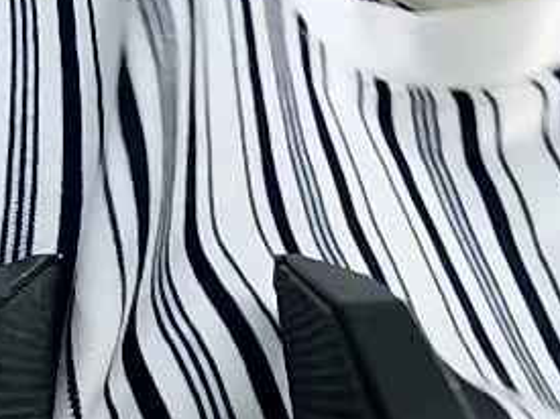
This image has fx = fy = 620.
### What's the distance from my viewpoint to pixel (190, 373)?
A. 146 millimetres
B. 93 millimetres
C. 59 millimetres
B

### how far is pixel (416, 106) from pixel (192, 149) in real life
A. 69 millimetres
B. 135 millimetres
A

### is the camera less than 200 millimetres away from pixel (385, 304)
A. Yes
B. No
A

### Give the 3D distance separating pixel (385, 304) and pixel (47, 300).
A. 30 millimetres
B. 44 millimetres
B

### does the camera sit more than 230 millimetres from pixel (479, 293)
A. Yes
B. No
B

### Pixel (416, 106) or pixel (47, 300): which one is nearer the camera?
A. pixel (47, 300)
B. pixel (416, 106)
A

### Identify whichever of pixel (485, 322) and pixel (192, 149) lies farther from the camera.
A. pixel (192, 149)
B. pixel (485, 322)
B

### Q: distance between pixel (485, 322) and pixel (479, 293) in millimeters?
6 millimetres

